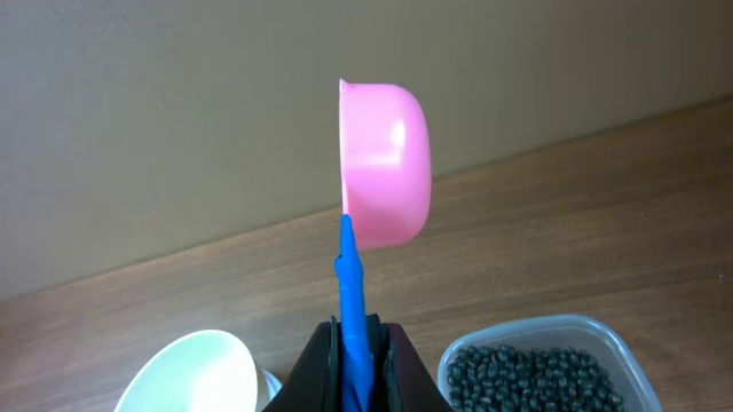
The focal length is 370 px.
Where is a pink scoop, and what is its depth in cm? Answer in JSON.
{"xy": [383, 127], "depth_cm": 12.9}
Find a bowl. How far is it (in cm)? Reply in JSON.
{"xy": [561, 331], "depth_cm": 33.7}
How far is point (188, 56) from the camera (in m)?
0.442
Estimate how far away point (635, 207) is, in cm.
46.1
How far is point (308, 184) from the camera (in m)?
0.597
